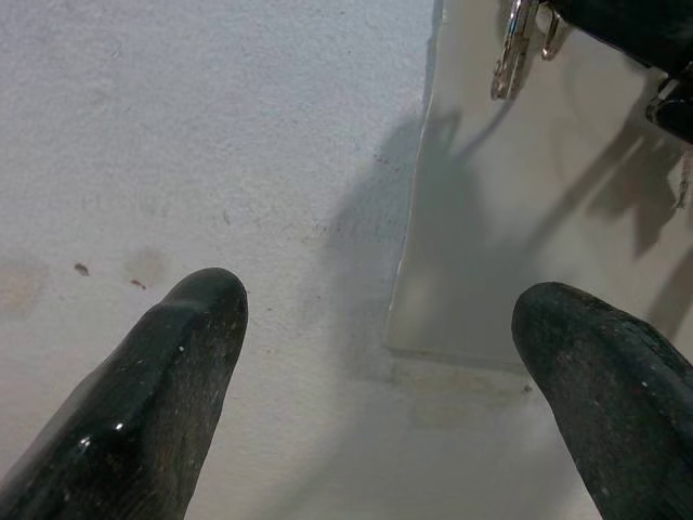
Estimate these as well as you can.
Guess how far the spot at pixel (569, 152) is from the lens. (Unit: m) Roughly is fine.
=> Depth: 0.22 metres.
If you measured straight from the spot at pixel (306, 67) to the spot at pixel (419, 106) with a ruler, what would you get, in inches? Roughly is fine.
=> It comes to 2 inches.
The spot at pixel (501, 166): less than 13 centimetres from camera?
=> no
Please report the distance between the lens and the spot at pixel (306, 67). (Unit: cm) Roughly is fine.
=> Approximately 21 centimetres.
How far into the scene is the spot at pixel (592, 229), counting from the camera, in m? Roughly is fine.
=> Approximately 0.23 metres.
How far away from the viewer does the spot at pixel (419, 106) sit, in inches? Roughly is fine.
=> The spot at pixel (419, 106) sits about 8 inches away.
